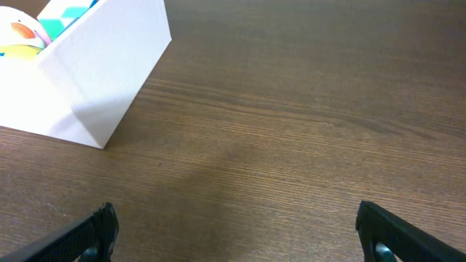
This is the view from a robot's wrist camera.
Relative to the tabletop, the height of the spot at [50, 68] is 9.6 cm.
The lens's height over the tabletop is 20.1 cm.
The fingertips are 10.3 cm off the tabletop.
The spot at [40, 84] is 8.6 cm above the tabletop.
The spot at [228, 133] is 0.0 cm above the tabletop.
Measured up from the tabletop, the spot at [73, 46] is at 9.5 cm.
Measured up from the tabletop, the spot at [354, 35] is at 0.0 cm.
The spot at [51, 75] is 9.1 cm above the tabletop.
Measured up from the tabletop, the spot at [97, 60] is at 7.2 cm.
